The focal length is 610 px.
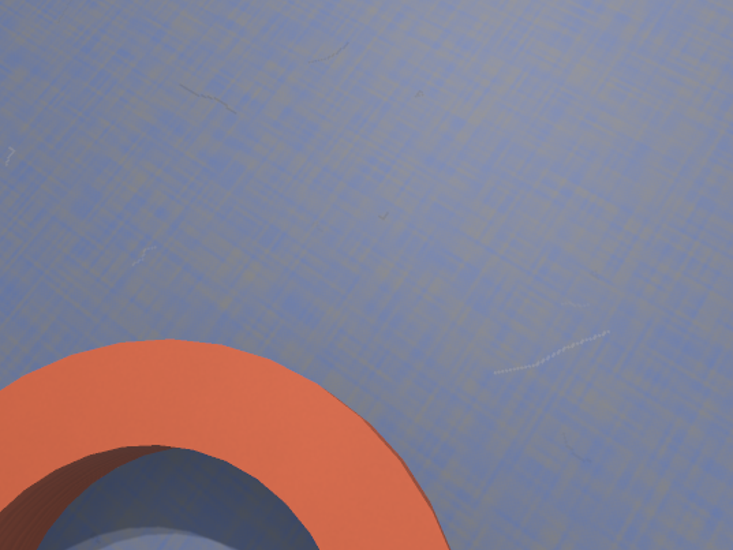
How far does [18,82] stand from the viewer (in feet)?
0.54

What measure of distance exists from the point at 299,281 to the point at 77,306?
5.5 centimetres

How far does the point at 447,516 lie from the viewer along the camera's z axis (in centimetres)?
12.6

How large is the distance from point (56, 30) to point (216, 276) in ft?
0.29

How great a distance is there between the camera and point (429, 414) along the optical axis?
0.13 m

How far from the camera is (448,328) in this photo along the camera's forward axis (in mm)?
137

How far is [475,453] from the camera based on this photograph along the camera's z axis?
129 mm

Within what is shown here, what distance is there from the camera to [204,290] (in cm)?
14.4

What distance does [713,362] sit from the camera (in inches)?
5.12

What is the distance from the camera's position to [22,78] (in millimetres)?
166

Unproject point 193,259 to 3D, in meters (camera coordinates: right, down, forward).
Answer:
(-0.042, -0.004, 0.146)

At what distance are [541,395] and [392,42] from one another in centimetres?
9.6

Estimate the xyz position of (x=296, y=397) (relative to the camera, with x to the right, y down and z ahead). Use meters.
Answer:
(-0.013, 0.022, 0.111)

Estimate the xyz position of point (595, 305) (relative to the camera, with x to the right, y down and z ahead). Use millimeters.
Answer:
(50, 7, 135)

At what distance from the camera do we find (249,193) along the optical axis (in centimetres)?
15.0
